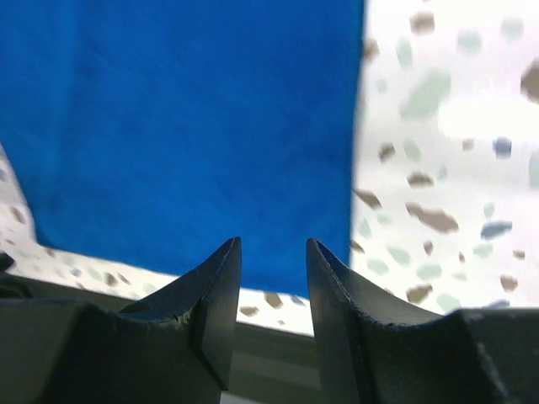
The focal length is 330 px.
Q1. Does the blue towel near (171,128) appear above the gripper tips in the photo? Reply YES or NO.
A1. YES.

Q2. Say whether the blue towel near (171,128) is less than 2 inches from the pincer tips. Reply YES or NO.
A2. NO.

